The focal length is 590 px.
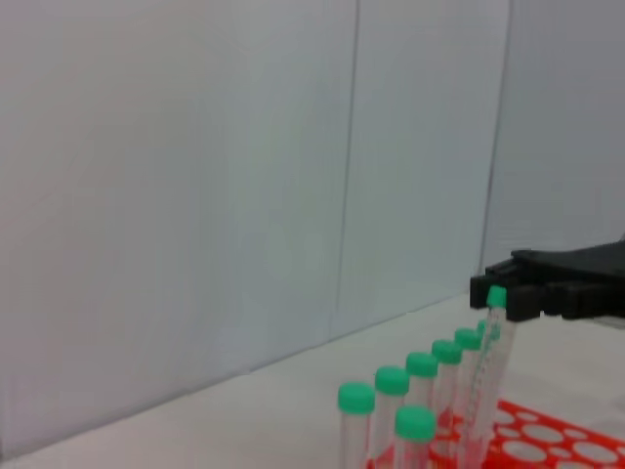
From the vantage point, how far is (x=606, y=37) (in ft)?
2.739

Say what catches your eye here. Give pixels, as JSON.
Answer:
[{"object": "test tube", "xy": [485, 375]}]

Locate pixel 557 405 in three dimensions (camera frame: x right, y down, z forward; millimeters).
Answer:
(253, 170, 606)

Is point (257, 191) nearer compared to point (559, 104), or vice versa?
point (257, 191)

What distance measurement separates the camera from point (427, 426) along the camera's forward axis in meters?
0.308

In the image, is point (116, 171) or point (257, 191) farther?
point (257, 191)

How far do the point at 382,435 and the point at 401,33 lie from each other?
19.37 inches

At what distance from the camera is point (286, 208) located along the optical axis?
613mm

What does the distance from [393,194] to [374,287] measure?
12.2 cm

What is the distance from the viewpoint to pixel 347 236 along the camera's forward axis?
702mm

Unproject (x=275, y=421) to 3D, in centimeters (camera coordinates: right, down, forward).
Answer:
(-2.6, 16.2, 52.5)

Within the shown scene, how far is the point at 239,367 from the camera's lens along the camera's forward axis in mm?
611

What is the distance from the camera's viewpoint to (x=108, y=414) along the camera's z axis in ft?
1.647

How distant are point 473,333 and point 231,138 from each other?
0.878 feet

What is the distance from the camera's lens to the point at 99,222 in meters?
0.459

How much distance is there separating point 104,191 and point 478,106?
0.598 metres

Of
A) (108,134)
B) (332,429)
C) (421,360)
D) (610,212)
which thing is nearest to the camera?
(421,360)

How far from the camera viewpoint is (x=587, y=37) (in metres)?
0.849
